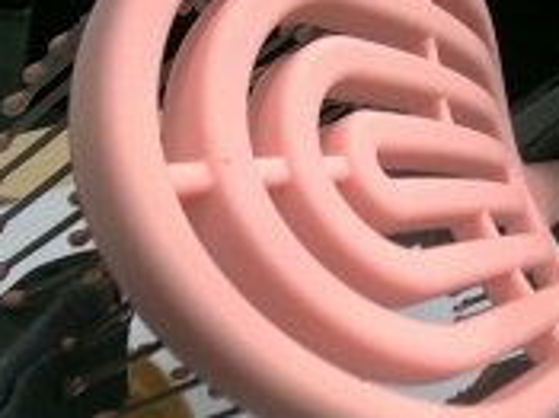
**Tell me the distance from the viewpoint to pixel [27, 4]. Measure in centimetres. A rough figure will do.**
245 centimetres

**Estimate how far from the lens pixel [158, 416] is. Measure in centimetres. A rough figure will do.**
27 centimetres

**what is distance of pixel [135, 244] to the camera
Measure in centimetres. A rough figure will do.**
6 centimetres

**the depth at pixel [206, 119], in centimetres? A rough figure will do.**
6 centimetres

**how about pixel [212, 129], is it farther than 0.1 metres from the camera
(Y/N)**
N

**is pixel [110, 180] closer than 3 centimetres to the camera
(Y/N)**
N

